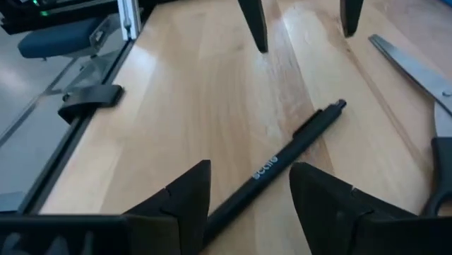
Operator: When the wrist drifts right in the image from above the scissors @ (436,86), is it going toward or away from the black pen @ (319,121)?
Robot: away from
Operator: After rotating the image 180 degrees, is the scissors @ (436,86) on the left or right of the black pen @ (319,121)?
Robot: left
